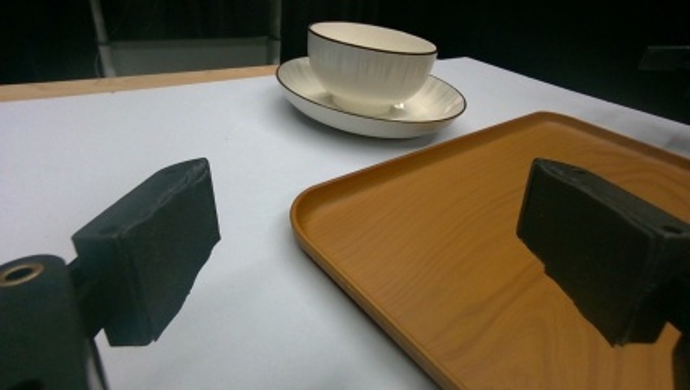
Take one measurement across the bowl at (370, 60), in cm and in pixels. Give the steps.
Real size ≈ 10.0 cm
Opposite edges: (309, 58), (424, 81)
Size in the image = √((424 − 309)² + (81 − 58)²) = 117 px
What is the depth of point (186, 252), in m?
0.08
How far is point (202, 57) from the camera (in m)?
1.58
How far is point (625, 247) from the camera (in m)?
0.07
